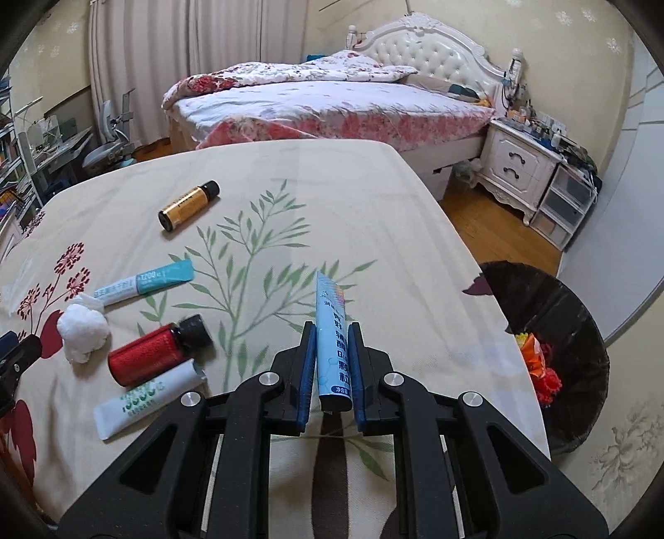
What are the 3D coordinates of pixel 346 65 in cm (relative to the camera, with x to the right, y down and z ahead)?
(12.4, -184.6, 179.4)

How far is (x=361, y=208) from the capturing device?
0.806ft

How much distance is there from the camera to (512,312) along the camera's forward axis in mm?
322

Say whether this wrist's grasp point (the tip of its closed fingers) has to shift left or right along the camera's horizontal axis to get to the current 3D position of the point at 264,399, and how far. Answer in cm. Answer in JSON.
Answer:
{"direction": "left", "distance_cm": 2.2}

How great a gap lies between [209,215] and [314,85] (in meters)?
1.14

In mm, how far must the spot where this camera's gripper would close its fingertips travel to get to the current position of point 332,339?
24

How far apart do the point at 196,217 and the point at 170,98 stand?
1452 mm

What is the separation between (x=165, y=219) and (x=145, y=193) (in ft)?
0.42

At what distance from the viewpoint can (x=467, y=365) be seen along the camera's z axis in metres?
0.14

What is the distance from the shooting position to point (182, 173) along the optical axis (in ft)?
0.98

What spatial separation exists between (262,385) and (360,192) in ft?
0.76

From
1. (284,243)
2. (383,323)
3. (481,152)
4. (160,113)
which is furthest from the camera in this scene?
(160,113)

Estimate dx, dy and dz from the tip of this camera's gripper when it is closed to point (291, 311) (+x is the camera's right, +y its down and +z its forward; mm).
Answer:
(-28, -8, 34)

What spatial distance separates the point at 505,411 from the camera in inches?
4.52

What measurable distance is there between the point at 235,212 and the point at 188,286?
96 mm

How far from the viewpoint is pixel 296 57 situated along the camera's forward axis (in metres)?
2.33

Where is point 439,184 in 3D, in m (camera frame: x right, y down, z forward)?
(0.618, -0.483, 1.347)

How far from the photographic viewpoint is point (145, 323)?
145mm

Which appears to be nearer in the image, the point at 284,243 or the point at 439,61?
the point at 284,243

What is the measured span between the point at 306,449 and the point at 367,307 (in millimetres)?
98

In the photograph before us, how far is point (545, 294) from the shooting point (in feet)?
0.95

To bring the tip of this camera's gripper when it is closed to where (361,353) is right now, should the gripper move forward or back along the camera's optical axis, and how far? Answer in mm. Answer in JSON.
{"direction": "back", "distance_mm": 35}

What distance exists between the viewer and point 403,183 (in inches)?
11.28

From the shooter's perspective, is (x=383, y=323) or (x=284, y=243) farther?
(x=284, y=243)

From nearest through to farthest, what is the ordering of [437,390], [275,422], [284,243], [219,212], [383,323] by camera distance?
1. [275,422]
2. [437,390]
3. [383,323]
4. [284,243]
5. [219,212]

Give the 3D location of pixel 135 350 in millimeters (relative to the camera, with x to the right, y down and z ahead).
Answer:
(-114, 48, 109)

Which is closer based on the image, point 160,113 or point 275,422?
point 275,422
